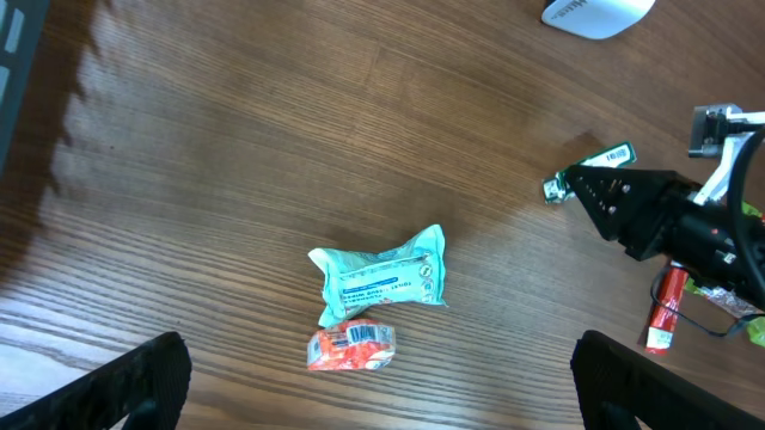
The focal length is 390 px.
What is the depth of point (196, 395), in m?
0.343
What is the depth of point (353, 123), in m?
0.355
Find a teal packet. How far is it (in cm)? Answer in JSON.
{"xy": [397, 275], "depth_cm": 33.6}
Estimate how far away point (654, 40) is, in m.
0.440
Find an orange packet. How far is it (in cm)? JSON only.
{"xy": [354, 345], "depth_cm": 33.0}
